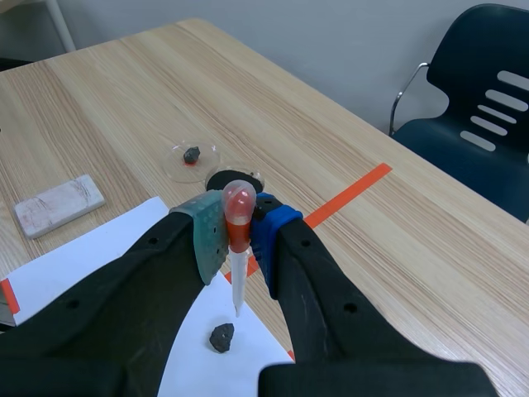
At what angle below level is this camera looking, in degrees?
52
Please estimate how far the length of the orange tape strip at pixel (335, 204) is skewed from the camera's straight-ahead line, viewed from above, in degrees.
48
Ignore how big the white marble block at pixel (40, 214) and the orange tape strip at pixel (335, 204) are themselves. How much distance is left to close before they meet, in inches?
11.1
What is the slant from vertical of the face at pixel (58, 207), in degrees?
88
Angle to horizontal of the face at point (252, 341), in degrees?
0
